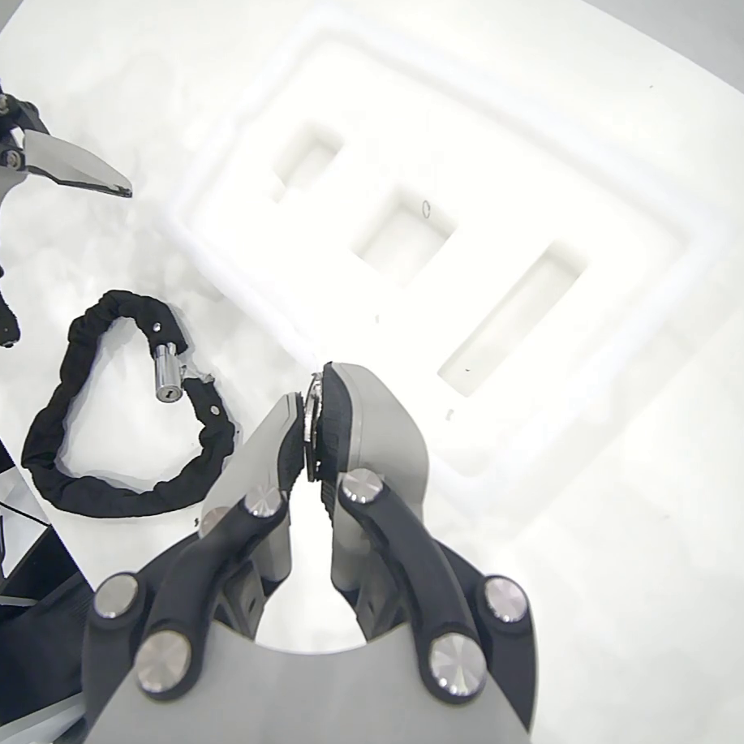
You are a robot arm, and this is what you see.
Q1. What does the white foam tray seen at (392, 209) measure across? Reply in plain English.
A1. The white foam tray seen at (392, 209) is roughly 18.9 centimeters across.

